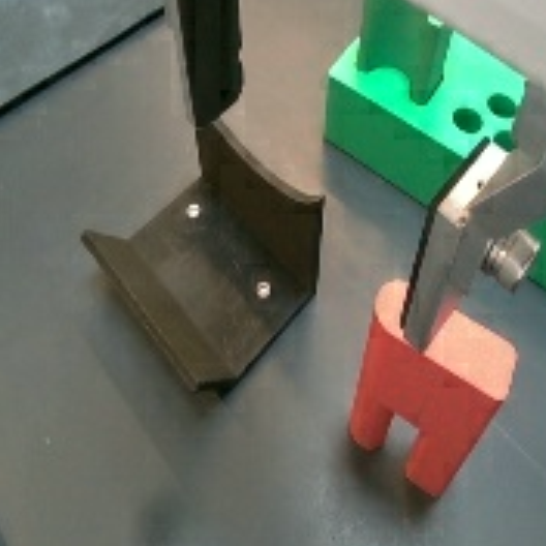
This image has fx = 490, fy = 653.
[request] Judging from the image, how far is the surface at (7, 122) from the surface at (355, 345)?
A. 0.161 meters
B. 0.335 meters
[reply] B
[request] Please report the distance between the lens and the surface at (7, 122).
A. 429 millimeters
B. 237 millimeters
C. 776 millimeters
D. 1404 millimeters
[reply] A
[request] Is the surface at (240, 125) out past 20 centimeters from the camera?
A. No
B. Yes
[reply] B
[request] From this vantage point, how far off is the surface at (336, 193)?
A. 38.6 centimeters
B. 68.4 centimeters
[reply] A
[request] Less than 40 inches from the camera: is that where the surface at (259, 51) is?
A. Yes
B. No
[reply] A
